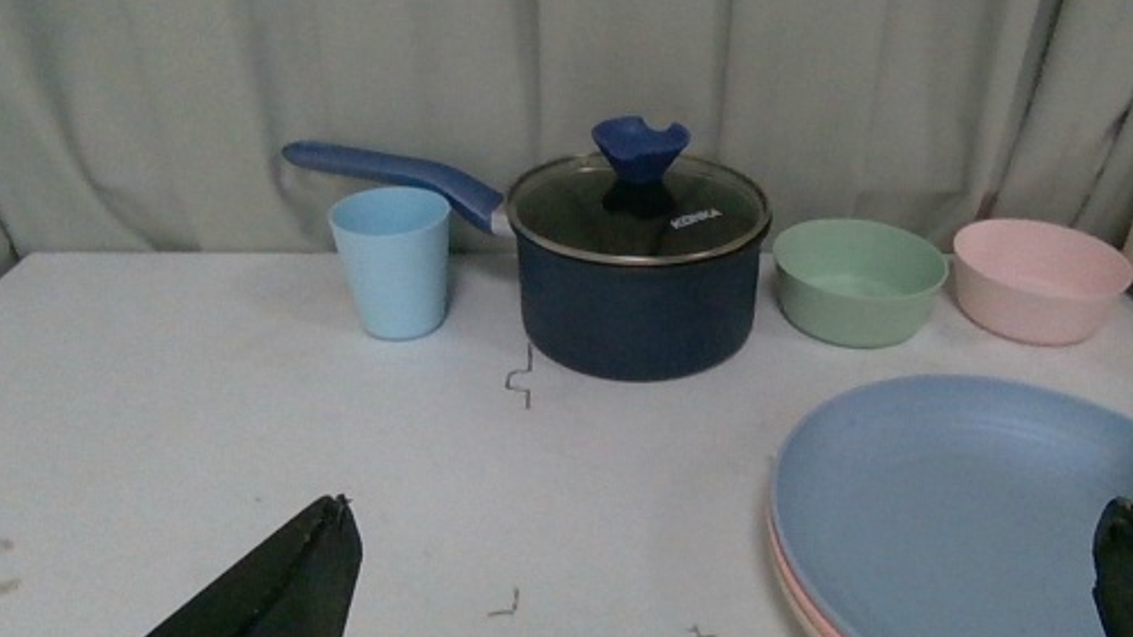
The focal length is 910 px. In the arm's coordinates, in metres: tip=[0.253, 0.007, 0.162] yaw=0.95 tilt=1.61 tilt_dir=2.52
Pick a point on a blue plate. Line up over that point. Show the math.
Blue plate: pixel (939, 504)
Spot straight below the gripper: below the image
Gap right in the image ≈ 0.159 m
Gap up in the image ≈ 0.281 m
Image right, in the arm's axes = (cos(yaw), sin(yaw)) = (cos(0.95), sin(0.95)) = (0.582, 0.813)
Image up, in the arm's axes = (-sin(yaw), cos(yaw)) = (-0.813, 0.582)
Move = gap right · image right + gap up · image up = 0.159 · (0.582, 0.813) + 0.281 · (-0.813, 0.582) = (-0.136, 0.293) m
New position = tip + move = (0.253, 0.007) + (-0.136, 0.293) = (0.117, 0.300) m
Length of the move = √((-0.136)² + 0.293²) = 0.323 m
Lined up to begin with (within 0.02 m)? 0.323 ≥ 0.02, so no
